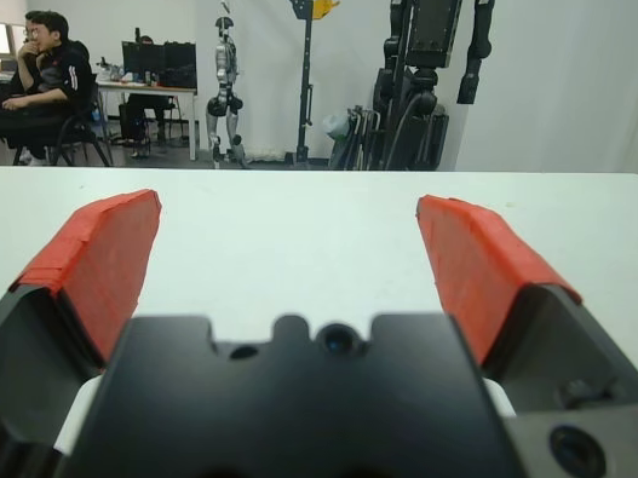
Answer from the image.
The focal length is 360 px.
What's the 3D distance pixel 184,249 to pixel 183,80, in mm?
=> about 3793 mm
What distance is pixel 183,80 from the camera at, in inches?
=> about 139.6 in
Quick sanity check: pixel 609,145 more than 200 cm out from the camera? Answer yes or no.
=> yes
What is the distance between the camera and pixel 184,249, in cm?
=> about 33.6 cm
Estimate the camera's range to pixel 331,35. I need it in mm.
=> about 3133 mm
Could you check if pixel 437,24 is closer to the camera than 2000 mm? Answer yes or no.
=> yes
